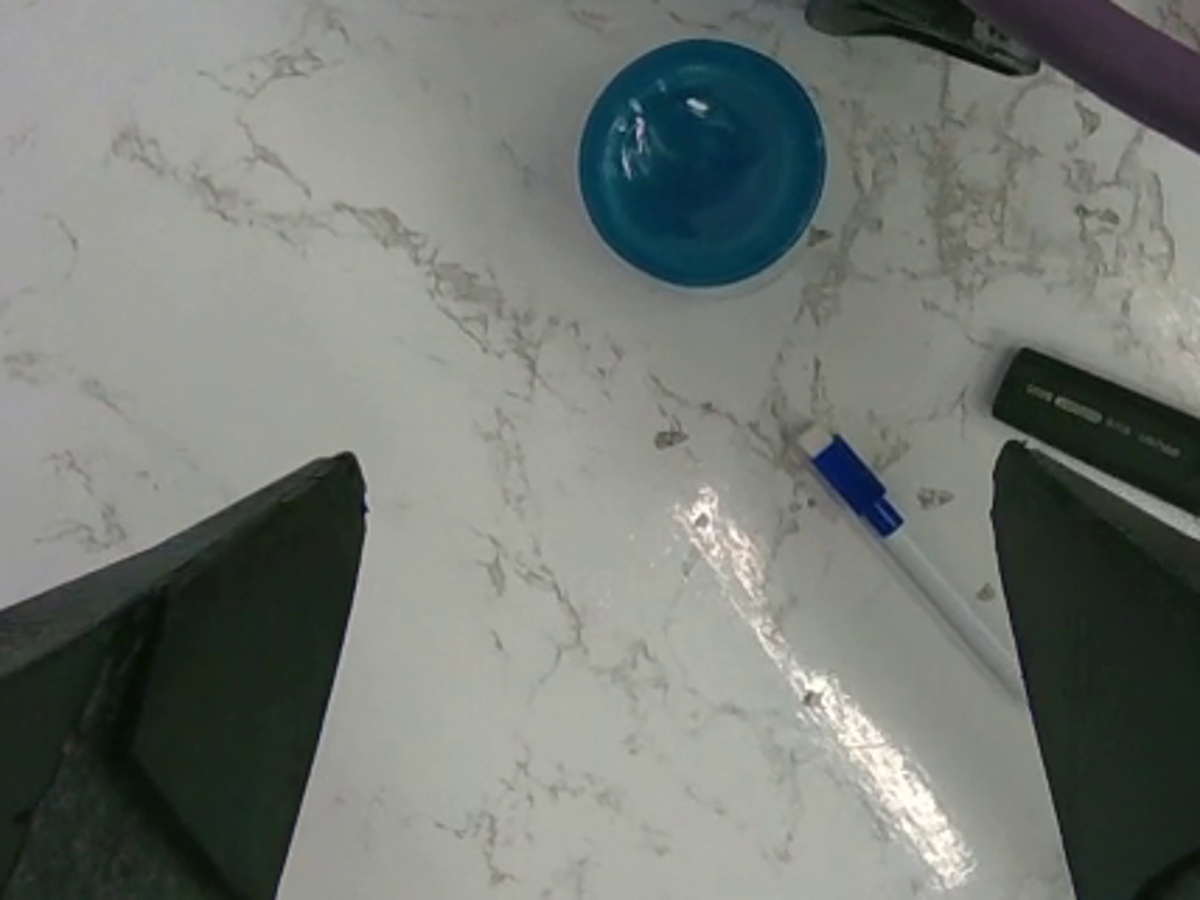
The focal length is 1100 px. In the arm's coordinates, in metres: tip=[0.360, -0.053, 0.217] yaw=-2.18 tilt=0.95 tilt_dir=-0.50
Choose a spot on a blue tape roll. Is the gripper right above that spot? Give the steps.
Blue tape roll: pixel (699, 166)
Spot straight below the gripper: (778, 436)
Gap right in the image ≈ -0.014 m
Gap up in the image ≈ 0.071 m
Image right, in the arm's axes = (cos(yaw), sin(yaw)) = (cos(-2.18), sin(-2.18)) = (-0.572, -0.820)
Image up, in the arm's axes = (-sin(yaw), cos(yaw)) = (0.820, -0.572)
Move = gap right × image right + gap up × image up = -0.014 × (-0.572, -0.820) + 0.071 × (0.820, -0.572) = (0.066, -0.029) m
New position = tip + move = (0.360, -0.053) + (0.066, -0.029) = (0.426, -0.082) m
Length of the move = √(0.066² + (-0.029)²) = 0.072 m
Lined up (within 0.02 m)? 0.072 ≥ 0.02, so no
